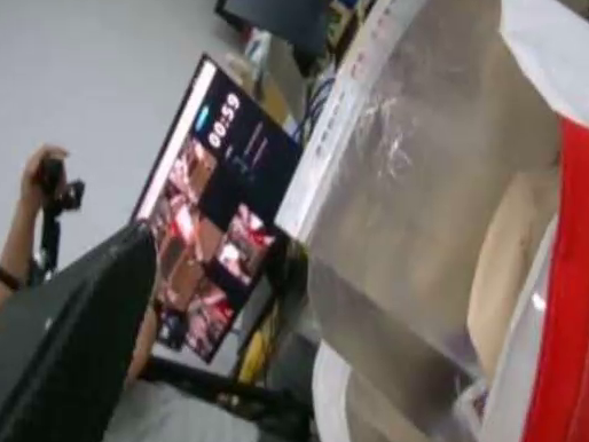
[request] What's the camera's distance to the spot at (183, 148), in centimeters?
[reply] 142.6
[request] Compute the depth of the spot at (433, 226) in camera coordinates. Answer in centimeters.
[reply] 54.6
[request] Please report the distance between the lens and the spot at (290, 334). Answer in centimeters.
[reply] 151.9
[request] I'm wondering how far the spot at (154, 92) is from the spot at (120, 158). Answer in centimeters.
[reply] 74.4
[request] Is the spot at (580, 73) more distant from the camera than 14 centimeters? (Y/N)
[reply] Y
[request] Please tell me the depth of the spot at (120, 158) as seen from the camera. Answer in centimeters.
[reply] 400.9
